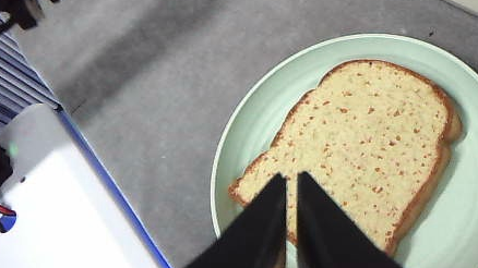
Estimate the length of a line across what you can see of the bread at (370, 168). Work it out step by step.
Physical span ~ 11.1 cm
Endpoints: (291, 110), (422, 206)
Apparent span = sqrt((422 - 291)**2 + (206 - 110)**2) = 162 px
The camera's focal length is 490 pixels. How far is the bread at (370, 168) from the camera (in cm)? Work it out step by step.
Distance = focal length * physical span / apparent span = 490 * 11.1 / 162 = 33.6 cm
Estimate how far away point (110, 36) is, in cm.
51.1
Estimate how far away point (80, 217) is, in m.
0.43
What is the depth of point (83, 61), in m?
0.51
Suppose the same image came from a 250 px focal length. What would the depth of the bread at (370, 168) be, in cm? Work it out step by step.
Distance = focal length * physical span / apparent span = 250 * 11.1 / 162 = 17.1 cm
